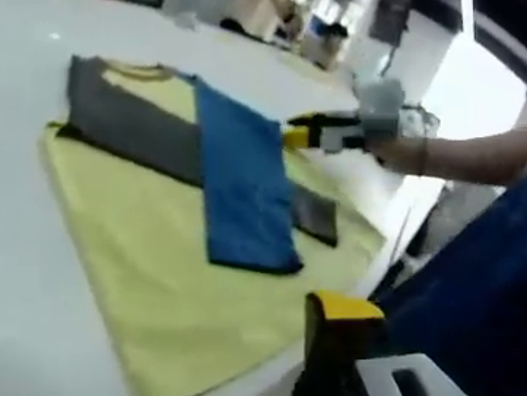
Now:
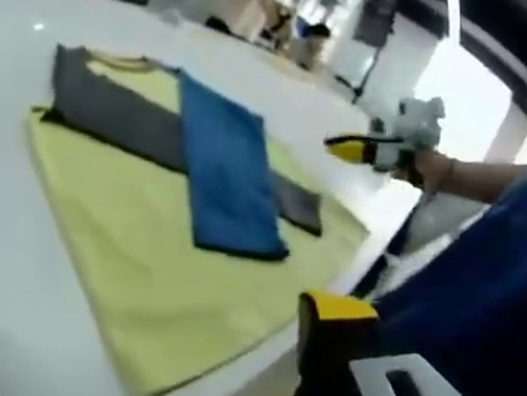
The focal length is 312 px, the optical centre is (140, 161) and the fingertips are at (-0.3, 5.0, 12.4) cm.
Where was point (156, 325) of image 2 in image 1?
[170, 341]
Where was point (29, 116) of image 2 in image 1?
[45, 132]
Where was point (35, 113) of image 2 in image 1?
[51, 128]
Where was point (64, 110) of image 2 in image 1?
[81, 125]
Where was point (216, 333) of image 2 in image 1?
[230, 348]
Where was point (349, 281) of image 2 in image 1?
[365, 289]
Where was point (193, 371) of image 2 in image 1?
[206, 385]
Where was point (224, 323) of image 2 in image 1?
[237, 338]
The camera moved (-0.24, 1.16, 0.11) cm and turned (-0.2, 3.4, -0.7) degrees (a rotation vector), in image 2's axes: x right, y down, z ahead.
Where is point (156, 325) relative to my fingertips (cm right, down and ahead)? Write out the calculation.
In image 1: (170, 341)
Lens distortion: too large to triangulate
Depth by eye ≈ 15.8 cm
Right of the camera ≈ 0.9 cm
Down from the camera ≈ 9.2 cm
Offset = (right, down, depth) - fingertips = (0.9, 9.2, 15.8) - (-0.3, 5.0, 12.4) = (1.2, 4.2, 3.4) cm
Would closing now pinch that exact spot? no
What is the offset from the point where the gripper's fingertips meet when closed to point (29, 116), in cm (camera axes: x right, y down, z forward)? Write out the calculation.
In image 1: (45, 132)
Lens distortion: too large to triangulate
Depth by eye ≈ 26.5 cm
Right of the camera ≈ -9.9 cm
Down from the camera ≈ -4.1 cm
Offset = (right, down, depth) - fingertips = (-9.9, -4.1, 26.5) - (-0.3, 5.0, 12.4) = (-9.6, -9.1, 14.1) cm
Would closing now pinch that exact spot? no
